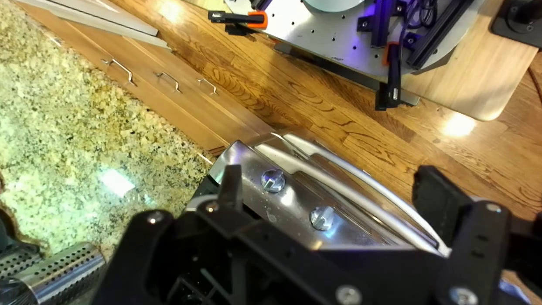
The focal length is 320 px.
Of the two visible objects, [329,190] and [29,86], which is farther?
[29,86]

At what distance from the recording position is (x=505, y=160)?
1.365 meters

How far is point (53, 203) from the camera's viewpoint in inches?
32.74

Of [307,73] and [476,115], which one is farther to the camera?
[307,73]

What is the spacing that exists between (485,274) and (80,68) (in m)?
0.869

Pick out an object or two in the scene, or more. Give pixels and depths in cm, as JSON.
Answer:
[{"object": "granite counter", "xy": [98, 138], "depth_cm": 76.2}]

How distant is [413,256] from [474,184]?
157.0 cm

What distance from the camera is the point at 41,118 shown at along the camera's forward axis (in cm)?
79.7

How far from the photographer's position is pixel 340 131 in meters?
1.504

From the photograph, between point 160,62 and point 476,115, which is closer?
point 476,115

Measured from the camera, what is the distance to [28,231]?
0.868 meters

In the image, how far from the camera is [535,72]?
1291 millimetres

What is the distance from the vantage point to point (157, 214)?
0.108 m

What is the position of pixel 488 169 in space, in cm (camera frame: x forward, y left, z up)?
(138.5, -93.8, -7.2)

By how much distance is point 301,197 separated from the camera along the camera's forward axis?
66.1cm

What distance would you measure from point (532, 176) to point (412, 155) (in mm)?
481

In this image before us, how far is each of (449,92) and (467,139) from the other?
1008mm

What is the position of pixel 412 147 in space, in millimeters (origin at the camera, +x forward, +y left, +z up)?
(1442, -637, 24)
